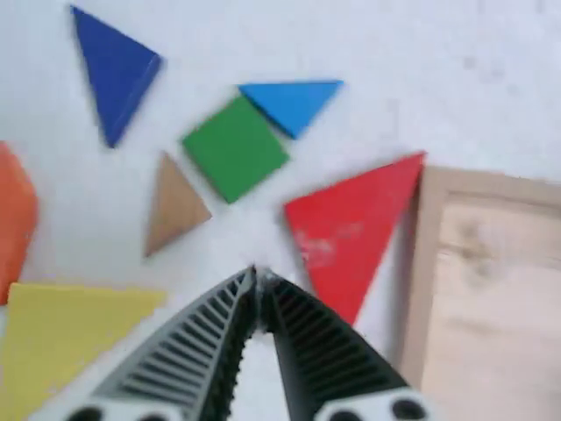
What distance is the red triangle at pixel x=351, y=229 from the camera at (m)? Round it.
0.17
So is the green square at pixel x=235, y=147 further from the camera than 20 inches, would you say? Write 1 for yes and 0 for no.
0
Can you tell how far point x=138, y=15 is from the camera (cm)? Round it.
17
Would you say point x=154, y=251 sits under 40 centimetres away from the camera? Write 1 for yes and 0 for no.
1
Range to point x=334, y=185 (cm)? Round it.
17
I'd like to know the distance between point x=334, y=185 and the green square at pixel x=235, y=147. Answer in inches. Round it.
2
